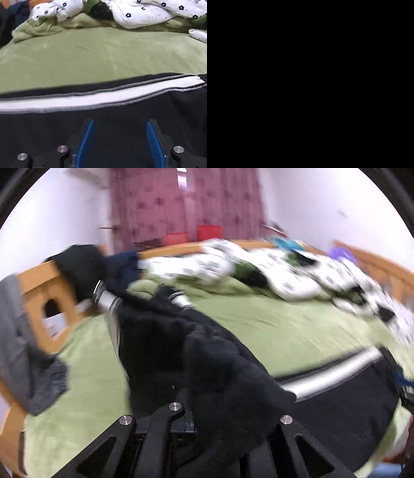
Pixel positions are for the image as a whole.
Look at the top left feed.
Q: Depth estimate for the white flowered quilt located at (165, 5), please. (Unit: centimetres) Roughly is fine. Format: JSON
A: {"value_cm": 53}
Q: How far off is the surface at (168, 18) from whoever took this picture (centimetres)? Roughly is fine. Format: JSON
A: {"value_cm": 56}
Q: Taking depth into account, what's the distance between the surface at (91, 111) and the white flowered quilt located at (165, 5) (centimetres)? Roughly is fine. Format: JSON
A: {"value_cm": 60}
